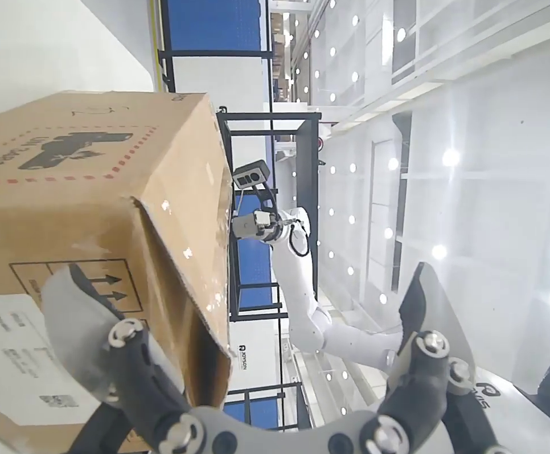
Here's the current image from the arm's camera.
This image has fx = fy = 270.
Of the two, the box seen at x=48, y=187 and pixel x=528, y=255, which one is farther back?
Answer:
pixel x=528, y=255
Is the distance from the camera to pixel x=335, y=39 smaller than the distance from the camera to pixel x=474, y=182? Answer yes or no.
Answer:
no
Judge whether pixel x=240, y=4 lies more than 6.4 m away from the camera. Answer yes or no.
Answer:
no
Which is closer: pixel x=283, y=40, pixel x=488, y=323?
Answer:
pixel x=488, y=323
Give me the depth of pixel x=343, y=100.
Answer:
5.57 m
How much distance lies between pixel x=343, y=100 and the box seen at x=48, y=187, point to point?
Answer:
6.17 m
